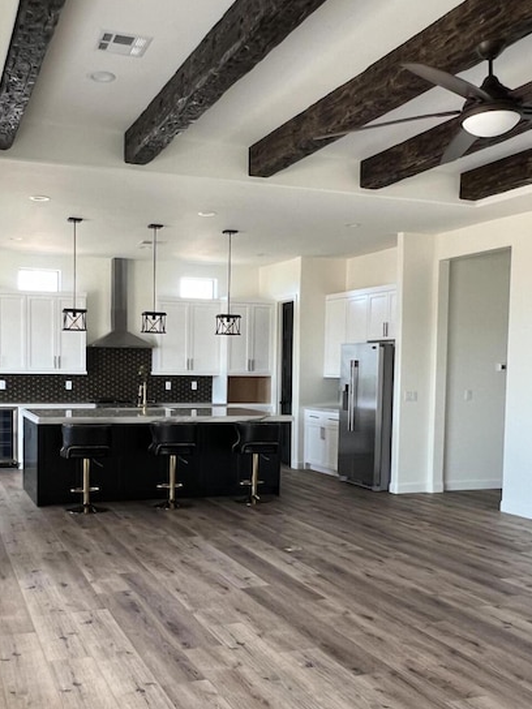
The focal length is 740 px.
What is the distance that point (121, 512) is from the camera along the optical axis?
22.6ft

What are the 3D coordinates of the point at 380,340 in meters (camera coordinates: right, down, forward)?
(1.36, -0.15, 8.93)

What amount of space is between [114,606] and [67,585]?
53cm

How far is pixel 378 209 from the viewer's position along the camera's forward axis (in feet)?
23.0

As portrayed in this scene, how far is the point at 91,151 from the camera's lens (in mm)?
5648

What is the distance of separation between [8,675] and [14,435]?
6668 mm

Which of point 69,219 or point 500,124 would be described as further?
point 69,219

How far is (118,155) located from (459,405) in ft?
16.1

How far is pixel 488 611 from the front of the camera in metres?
4.25

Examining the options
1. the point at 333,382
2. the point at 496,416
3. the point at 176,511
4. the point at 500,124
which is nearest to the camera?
the point at 500,124

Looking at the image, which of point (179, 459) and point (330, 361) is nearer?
point (179, 459)

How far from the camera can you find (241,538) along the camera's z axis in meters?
5.95

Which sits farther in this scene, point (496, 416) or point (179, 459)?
point (496, 416)

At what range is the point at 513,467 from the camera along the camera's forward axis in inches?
286

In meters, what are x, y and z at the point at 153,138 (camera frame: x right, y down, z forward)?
(-0.78, -1.46, 5.15)

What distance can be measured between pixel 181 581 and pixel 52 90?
335cm

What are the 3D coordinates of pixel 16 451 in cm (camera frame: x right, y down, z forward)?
(-329, 128, 947)

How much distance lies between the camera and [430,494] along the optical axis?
8.27 meters

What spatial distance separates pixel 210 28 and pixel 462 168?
346 cm

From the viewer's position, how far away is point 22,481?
8302 millimetres

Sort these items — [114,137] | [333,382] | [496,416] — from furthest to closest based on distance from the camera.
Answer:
[333,382] > [496,416] > [114,137]

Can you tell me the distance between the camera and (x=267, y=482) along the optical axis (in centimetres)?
795

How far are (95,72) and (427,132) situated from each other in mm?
2494
